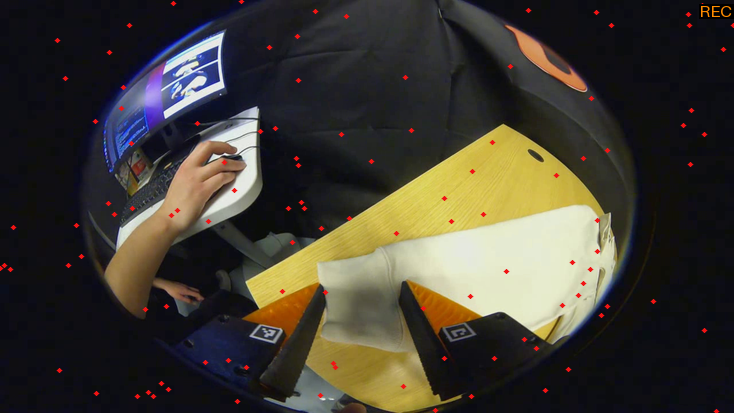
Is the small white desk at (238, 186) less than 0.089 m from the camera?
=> No
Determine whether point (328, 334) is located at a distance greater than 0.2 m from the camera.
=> No
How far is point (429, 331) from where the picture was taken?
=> Measured from the camera, point (429, 331) is 0.069 m away.
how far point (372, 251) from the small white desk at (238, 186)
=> Point (372, 251) and the small white desk at (238, 186) sit about 0.191 m from each other.
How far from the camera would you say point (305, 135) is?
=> Point (305, 135) lies at roughly 0.595 m from the camera.
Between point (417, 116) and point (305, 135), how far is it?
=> The distance separating point (305, 135) and point (417, 116) is roughly 0.425 m.
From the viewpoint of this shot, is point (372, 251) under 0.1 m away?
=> No
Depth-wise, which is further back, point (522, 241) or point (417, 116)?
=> When point (522, 241) and point (417, 116) are compared by camera distance, the farther is point (417, 116).
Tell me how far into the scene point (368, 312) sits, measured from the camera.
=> From where the picture was taken, point (368, 312) is about 0.131 m away.
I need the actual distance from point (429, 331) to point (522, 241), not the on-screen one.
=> The Euclidean distance from point (429, 331) to point (522, 241) measures 0.184 m.
